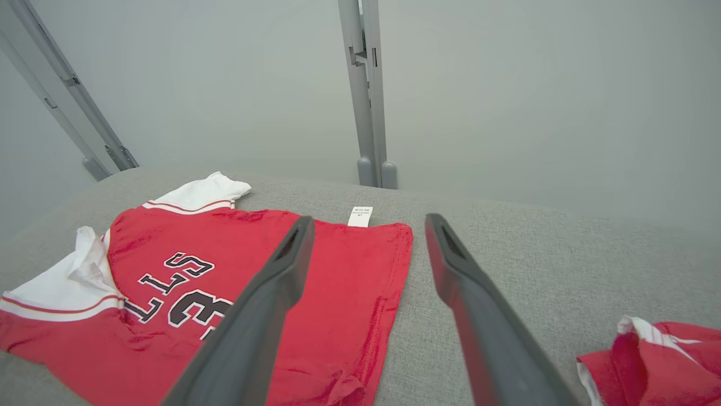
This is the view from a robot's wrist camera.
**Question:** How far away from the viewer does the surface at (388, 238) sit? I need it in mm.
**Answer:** 324 millimetres.

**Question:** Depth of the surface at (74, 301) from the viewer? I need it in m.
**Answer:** 0.291 metres.

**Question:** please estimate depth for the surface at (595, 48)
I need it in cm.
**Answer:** 44.6 centimetres.

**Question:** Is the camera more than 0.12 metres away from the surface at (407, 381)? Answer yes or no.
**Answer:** Yes.

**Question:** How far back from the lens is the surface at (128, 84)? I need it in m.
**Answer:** 0.861 metres.

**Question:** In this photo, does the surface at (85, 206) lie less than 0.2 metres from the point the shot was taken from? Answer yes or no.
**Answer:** No.

